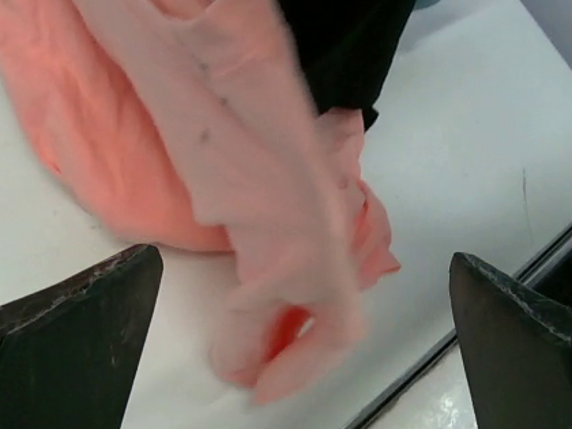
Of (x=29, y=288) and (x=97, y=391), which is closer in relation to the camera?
(x=97, y=391)

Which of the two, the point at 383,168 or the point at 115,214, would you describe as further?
the point at 383,168

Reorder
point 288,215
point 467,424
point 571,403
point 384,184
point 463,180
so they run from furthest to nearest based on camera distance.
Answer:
point 463,180, point 384,184, point 467,424, point 288,215, point 571,403

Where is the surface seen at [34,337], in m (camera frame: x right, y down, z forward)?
(-0.041, 0.020, 0.092)

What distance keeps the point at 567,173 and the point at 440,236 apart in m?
0.23

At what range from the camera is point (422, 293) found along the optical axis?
0.51 metres

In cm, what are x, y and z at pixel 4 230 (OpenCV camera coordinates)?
(-20.3, 1.2, 40.1)

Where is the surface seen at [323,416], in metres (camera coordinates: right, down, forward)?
(0.031, 0.163, 0.434)

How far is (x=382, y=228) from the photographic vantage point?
1.560 ft

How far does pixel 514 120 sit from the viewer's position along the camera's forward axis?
2.122ft

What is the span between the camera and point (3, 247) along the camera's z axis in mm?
397

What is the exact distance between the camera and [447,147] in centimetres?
58.8

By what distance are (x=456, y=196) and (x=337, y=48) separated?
274 millimetres

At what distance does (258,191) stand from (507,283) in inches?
5.42

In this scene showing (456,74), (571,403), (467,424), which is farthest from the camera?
(456,74)

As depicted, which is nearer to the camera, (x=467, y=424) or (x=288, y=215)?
(x=288, y=215)

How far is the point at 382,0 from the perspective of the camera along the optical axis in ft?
1.07

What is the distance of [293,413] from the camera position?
42.6cm

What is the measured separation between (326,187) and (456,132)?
0.45 m

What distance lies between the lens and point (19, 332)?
0.291 feet

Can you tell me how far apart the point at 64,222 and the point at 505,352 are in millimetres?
381

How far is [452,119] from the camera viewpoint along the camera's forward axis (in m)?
0.61
